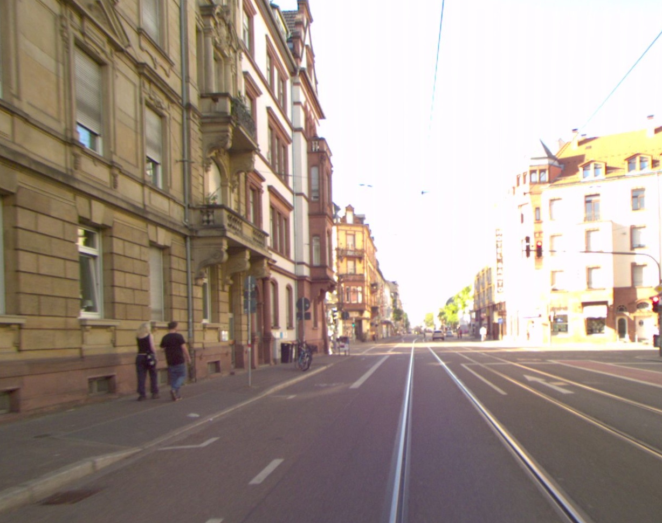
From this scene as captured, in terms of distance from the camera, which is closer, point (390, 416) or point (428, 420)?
point (428, 420)

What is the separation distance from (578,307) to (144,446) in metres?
45.0

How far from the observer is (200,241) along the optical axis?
16.1 m

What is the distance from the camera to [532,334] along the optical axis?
4735 centimetres

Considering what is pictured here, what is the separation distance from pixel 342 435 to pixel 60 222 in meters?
7.06

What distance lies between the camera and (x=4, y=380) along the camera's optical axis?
891 cm

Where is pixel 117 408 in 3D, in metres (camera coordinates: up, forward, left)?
(-3.24, 11.12, 4.50)

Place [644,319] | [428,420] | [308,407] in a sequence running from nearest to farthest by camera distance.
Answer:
[428,420] < [308,407] < [644,319]

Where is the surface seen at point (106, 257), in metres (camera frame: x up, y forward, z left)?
(-0.03, 12.27, 4.94)

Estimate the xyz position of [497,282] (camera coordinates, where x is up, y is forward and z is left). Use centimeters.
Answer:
(-276, 6344, -2252)

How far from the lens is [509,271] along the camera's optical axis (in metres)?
55.1

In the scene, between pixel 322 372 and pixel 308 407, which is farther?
pixel 322 372

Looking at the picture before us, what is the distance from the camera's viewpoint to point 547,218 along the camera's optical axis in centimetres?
4696

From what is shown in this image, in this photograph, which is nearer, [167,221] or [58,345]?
[58,345]

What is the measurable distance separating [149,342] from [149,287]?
295cm

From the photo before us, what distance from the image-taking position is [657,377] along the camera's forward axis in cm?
1404

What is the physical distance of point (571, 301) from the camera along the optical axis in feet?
147

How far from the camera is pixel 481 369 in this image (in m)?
18.3

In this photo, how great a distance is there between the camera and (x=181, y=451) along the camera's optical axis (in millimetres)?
7645

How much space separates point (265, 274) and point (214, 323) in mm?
3315

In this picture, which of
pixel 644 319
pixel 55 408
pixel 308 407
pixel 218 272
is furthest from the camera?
pixel 644 319

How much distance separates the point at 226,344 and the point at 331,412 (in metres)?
8.67

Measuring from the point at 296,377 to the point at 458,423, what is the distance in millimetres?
10405
